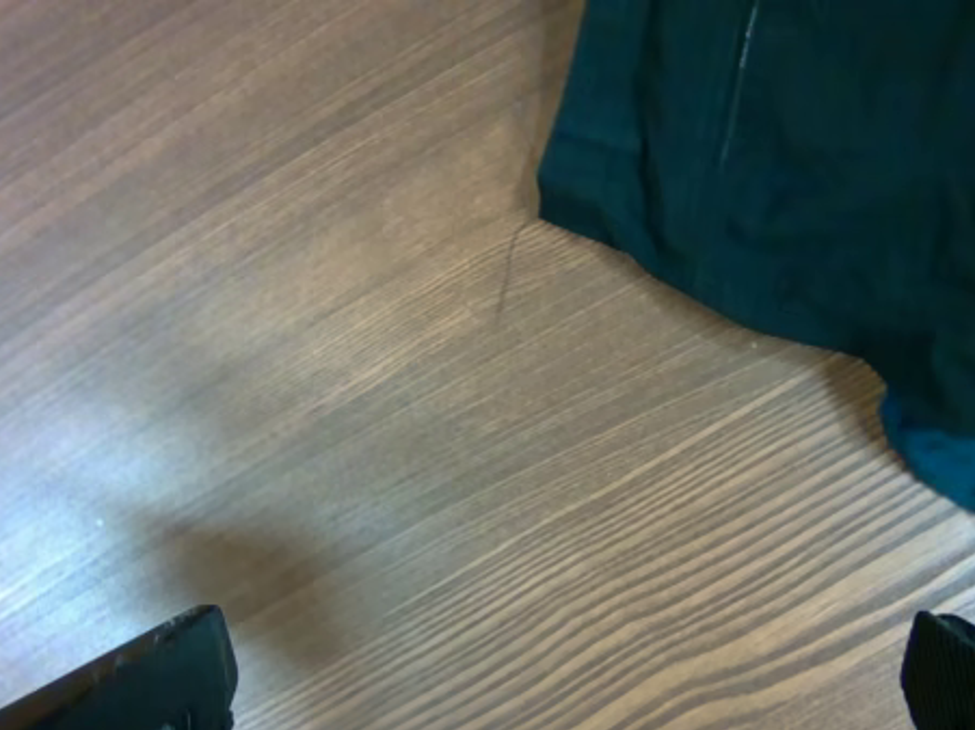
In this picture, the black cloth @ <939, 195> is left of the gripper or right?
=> right
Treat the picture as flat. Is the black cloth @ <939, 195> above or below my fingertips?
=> above
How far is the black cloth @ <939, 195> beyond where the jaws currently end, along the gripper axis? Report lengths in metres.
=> 0.249m
